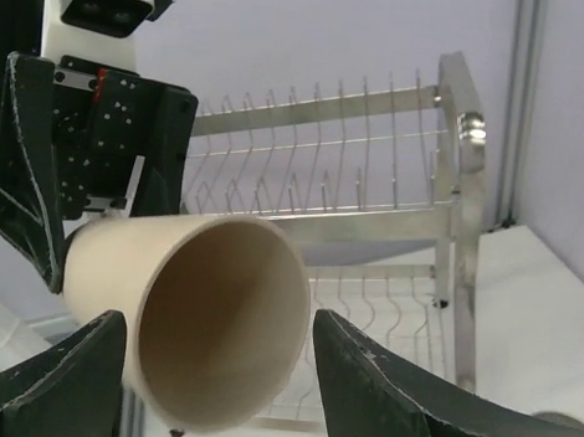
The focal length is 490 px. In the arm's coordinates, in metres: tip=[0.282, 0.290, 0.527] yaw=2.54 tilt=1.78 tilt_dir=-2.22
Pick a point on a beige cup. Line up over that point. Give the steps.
Beige cup: pixel (208, 288)
Spot straight below the gripper: (248, 417)
Error right in the picture: about -0.015 m
Error up in the picture: about 0.061 m
Picture right, in the arm's axes = (cos(yaw), sin(yaw)) = (cos(2.54), sin(2.54)) = (-0.824, 0.566)
Picture up, in the arm's axes = (-sin(yaw), cos(yaw)) = (-0.566, -0.824)
Move = error right * picture right + error up * picture up = -0.015 * (-0.824, 0.566) + 0.061 * (-0.566, -0.824) = (-0.022, -0.059) m
Goal = tip + move = (0.282, 0.290) + (-0.022, -0.059) = (0.260, 0.231) m
Distance to move = sqrt((-0.022)^2 + (-0.059)^2) = 0.063 m
Lined up before moving (within 0.02 m)? 0.063 >= 0.02, so no
